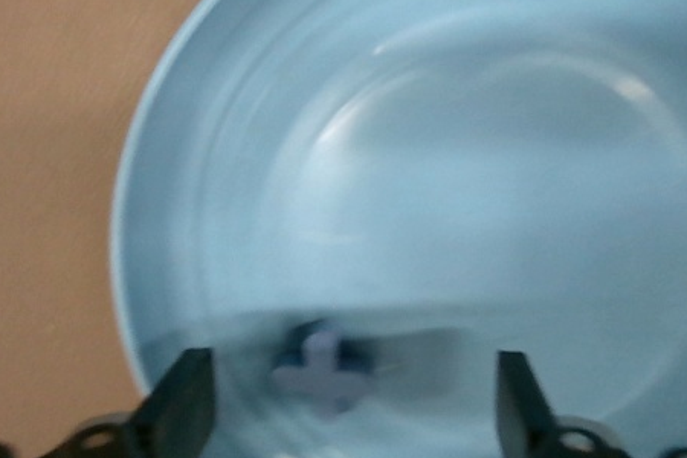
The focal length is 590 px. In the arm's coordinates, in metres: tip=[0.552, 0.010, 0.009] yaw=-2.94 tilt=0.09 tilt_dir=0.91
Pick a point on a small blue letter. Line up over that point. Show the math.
Small blue letter: pixel (325, 359)
Where the gripper would land: (356, 384)
Gap right in the image ≈ -0.009 m
Gap up in the image ≈ 0.008 m
Image right, in the arm's axes = (cos(yaw), sin(yaw)) = (cos(-2.94), sin(-2.94)) = (-0.980, -0.200)
Image up, in the arm's axes = (-sin(yaw), cos(yaw)) = (0.200, -0.980)
Move = gap right × image right + gap up × image up = -0.009 × (-0.980, -0.200) + 0.008 × (0.200, -0.980) = (0.010, -0.006) m
Goal = tip + move = (0.552, 0.010) + (0.010, -0.006) = (0.562, 0.004) m
Length of the move = √(0.010² + (-0.006)²) = 0.012 m
Lined up before moving (within 0.02 m)? 0.012 < 0.02, so yes
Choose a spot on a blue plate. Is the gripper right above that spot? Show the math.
Blue plate: pixel (510, 72)
Where the gripper would land: (356, 384)
Gap right in the image ≈ 0.043 m
Gap up in the image ≈ 0.087 m
Image right, in the arm's axes = (cos(yaw), sin(yaw)) = (cos(-2.94), sin(-2.94)) = (-0.980, -0.200)
Image up, in the arm's axes = (-sin(yaw), cos(yaw)) = (0.200, -0.980)
Move = gap right × image right + gap up × image up = 0.043 × (-0.980, -0.200) + 0.087 × (0.200, -0.980) = (-0.025, -0.094) m
Goal = tip + move = (0.552, 0.010) + (-0.025, -0.094) = (0.527, -0.084) m
Length of the move = √((-0.025)² + (-0.094)²) = 0.097 m
Lined up (within 0.02 m)? 0.097 ≥ 0.02, so no
